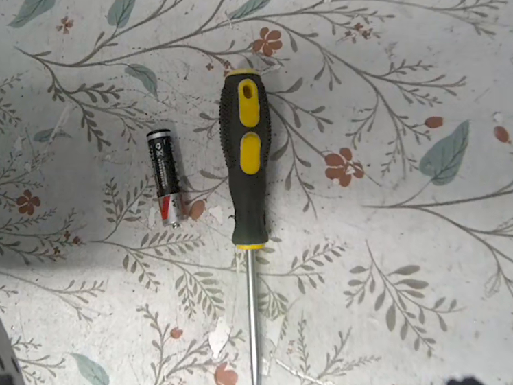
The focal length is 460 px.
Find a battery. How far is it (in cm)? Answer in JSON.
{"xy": [158, 140], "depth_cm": 24.7}
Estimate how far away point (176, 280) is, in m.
0.25
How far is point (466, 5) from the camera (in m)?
0.24
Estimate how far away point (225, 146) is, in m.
0.23
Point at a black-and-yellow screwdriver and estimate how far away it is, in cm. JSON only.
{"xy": [245, 114], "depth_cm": 22.7}
